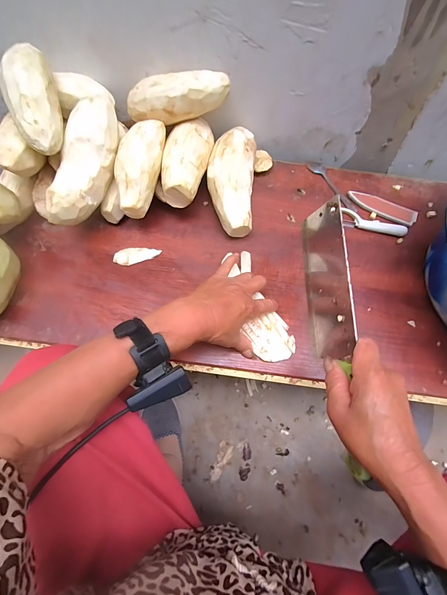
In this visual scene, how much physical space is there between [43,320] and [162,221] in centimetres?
24.0

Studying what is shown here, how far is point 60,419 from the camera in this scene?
240 mm

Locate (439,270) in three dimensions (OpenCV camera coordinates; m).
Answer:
(0.311, -0.040, 0.408)

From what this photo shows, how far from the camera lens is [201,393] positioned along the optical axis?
0.65 meters

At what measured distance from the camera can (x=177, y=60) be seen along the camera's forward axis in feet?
1.36

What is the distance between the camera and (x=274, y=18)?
1.220 feet

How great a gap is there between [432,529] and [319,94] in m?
0.55

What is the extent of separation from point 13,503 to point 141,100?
1.626 feet

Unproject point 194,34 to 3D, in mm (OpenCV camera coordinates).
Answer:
(-39, -362, 389)

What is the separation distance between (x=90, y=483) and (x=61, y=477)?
0.03 m

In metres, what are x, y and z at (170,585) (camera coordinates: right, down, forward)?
(-0.044, 0.242, 0.237)

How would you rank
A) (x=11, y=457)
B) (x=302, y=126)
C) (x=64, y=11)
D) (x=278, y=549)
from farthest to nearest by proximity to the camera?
(x=278, y=549) > (x=302, y=126) > (x=64, y=11) > (x=11, y=457)

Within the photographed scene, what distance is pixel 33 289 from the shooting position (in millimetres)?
438

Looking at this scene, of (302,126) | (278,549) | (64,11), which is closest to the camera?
(64,11)

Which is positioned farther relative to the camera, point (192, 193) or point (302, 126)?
point (302, 126)

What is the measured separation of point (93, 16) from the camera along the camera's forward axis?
38.3cm

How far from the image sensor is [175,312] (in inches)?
12.25

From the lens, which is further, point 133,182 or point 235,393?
point 235,393

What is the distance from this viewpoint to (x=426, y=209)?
1.651 feet

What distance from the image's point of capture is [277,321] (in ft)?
1.37

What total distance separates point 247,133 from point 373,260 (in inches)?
11.65

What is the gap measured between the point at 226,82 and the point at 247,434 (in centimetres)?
65.4

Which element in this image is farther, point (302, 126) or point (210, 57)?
point (302, 126)
